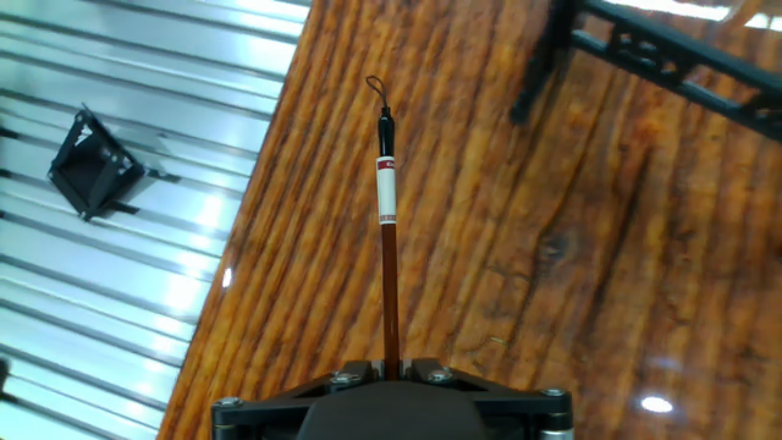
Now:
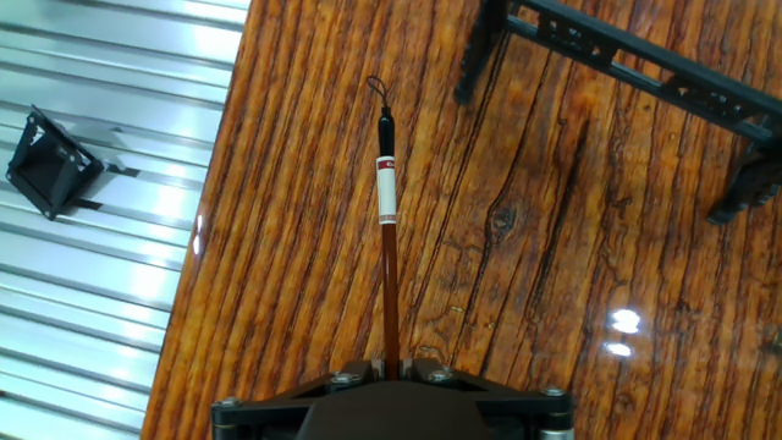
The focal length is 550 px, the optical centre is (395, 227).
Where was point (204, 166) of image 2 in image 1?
[246, 176]
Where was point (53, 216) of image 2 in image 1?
[88, 218]
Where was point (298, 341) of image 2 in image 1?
[326, 363]
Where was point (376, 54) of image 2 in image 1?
[431, 71]
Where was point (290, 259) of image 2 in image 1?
[325, 276]
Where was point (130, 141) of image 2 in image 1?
[174, 147]
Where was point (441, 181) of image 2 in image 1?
[490, 203]
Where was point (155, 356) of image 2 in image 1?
[176, 370]
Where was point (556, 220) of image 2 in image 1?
[613, 251]
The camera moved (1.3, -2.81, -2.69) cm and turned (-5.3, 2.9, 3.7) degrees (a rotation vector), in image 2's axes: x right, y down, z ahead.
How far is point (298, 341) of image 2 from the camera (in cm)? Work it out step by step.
In image 1: (326, 363)
Lens distortion: small
Corrected for the turn = (326, 363) rotated by (5.3, -2.9, -3.7) degrees = (306, 316)
Parallax in y = 316 − 341 = -25 px
Pixels from centre = 316 − 227 = 89 px
Depth = (focal length × move down − pixels from centre × move ahead) / parallax = (550 × (-2.81) − 89 × (-2.69)) / (-25) = (-1545.5 − (-239.41)) / (-25) = -1306.09 / (-25) = 52.2 cm
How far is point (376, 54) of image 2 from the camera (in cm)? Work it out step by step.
In image 1: (431, 71)
Lens distortion: small
Corrected for the turn = (431, 71) rotated by (5.3, -2.9, -3.7) degrees = (392, 14)
Parallax in y = 14 − 54 = -40 px
Pixels from centre = 14 − 227 = -213 px
Depth = (focal length × move down − pixels from centre × move ahead) / parallax = (550 × (-2.81) − (-213) × (-2.69)) / (-40) = (-1545.5 − 572.97) / (-40) = -2118.47 / (-40) = 53.0 cm
